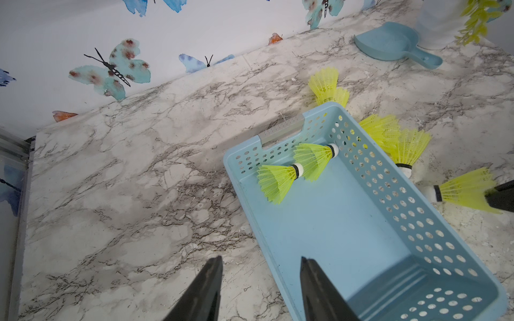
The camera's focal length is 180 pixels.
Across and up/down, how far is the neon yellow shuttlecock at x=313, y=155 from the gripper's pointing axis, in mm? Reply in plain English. In gripper coordinates, pointing the fingers straight at the neon yellow shuttlecock at x=313, y=155 calls for a shift of 89 mm right and 35 mm down.
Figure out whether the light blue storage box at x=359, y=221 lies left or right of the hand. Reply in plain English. With respect to the fingers, the light blue storage box is located on the right.
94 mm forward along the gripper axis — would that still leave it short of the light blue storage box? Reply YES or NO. YES
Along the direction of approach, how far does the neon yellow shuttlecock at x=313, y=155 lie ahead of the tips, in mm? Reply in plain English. Ignoring sideways offset, the neon yellow shuttlecock at x=313, y=155 is ahead of the fingertips along the tool axis by 209 mm.
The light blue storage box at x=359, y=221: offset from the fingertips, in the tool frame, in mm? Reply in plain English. Measured from the fingertips in the gripper's frame, the light blue storage box at x=359, y=221 lies 165 mm right, 125 mm down and 162 mm forward.
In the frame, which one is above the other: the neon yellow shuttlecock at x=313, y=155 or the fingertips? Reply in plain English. In the frame, the neon yellow shuttlecock at x=313, y=155 is above the fingertips.
